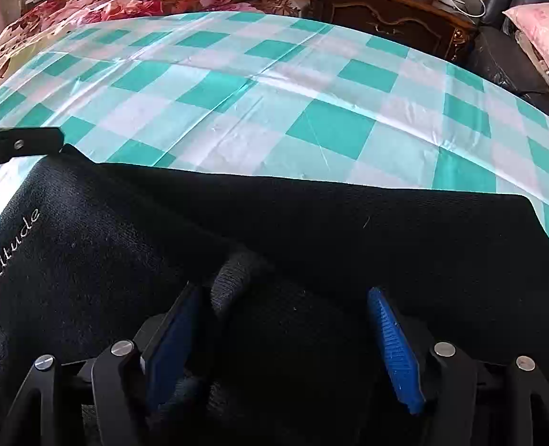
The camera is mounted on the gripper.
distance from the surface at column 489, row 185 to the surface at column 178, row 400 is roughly 246 millimetres
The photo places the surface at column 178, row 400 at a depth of 83 millimetres.
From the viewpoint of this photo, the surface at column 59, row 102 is 271 millimetres away.
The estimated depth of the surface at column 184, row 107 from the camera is 236 millimetres.
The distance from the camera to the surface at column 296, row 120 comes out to 221 millimetres.
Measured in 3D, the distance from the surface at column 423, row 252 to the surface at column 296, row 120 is 144 millimetres.
